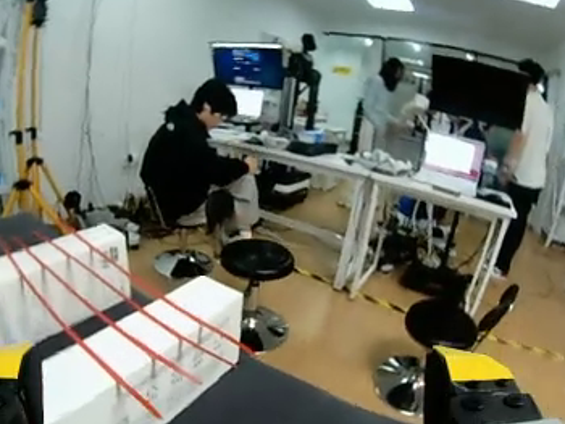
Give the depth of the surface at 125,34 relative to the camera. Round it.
242 cm
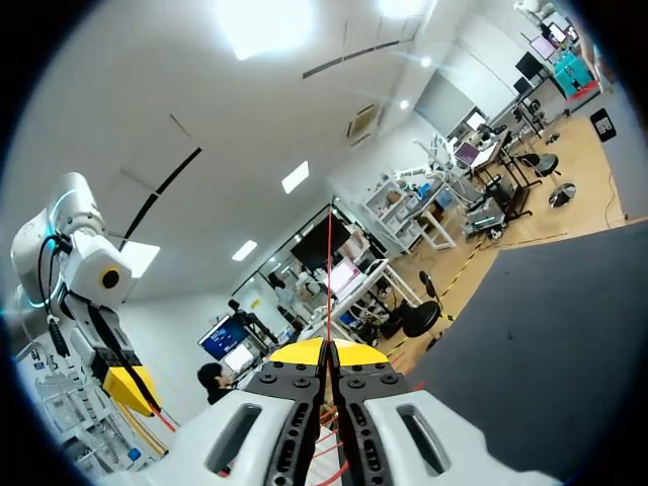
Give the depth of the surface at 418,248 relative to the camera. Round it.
409 cm
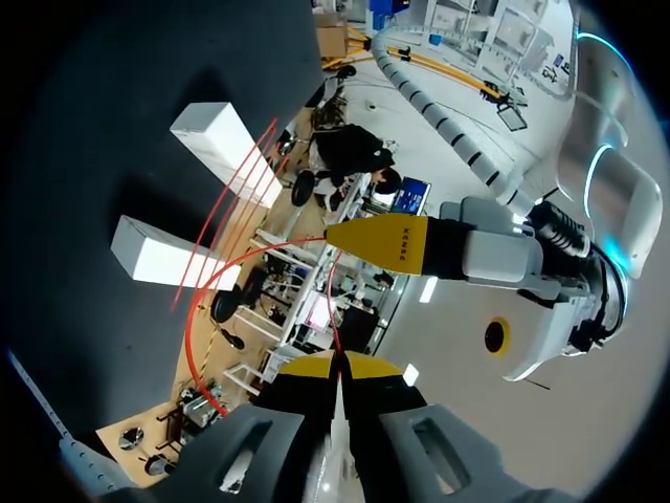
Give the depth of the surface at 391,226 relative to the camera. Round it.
10 cm
